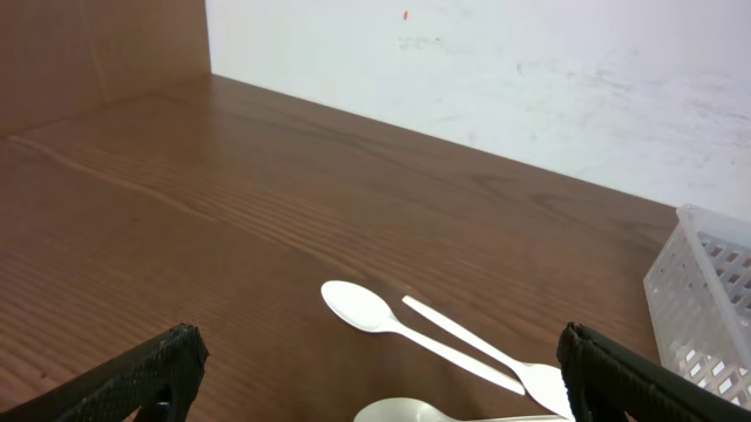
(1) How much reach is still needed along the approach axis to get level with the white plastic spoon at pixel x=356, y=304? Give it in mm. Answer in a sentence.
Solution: The gripper's remaining advance to be level with the white plastic spoon at pixel x=356, y=304 is 168mm.
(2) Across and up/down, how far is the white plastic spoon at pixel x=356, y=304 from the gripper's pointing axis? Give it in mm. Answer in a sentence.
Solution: To line the gripper up with the white plastic spoon at pixel x=356, y=304 in its own frame, it should move 17mm left and 126mm down.
